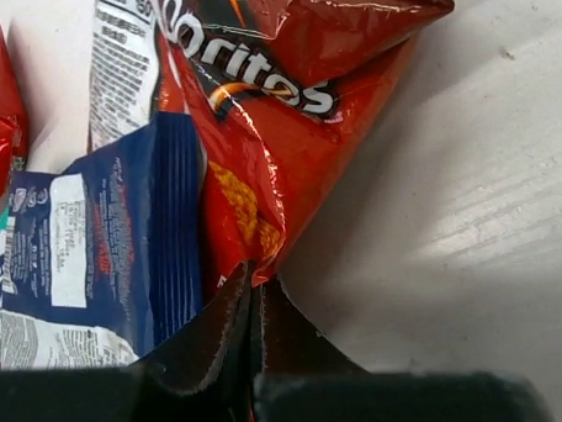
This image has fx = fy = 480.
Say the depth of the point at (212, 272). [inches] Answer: Approx. 6.4 in.
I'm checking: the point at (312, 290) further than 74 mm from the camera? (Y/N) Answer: Y.
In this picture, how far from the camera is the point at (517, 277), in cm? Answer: Approx. 12.3 cm.
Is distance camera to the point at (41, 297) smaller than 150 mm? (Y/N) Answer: N.
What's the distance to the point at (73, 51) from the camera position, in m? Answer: Approx. 0.281 m.
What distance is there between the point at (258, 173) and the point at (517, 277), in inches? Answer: Approx. 2.8 in.
